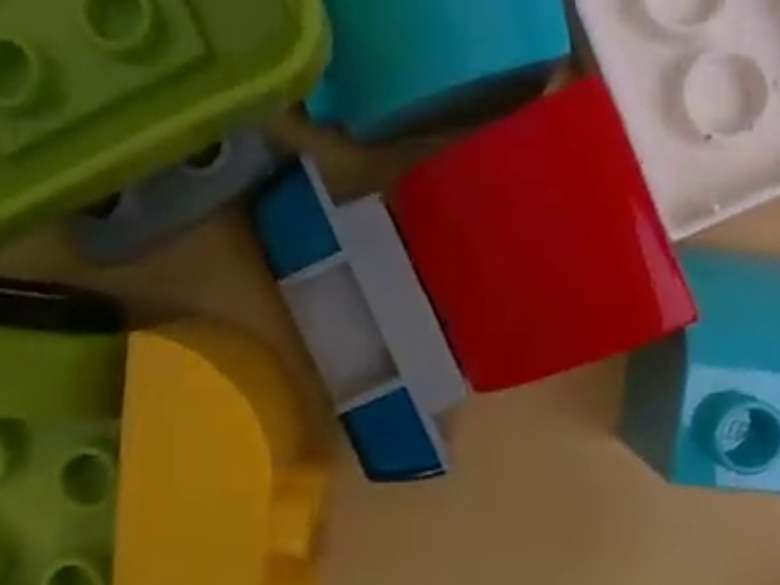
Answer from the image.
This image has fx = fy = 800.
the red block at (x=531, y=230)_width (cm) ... 3
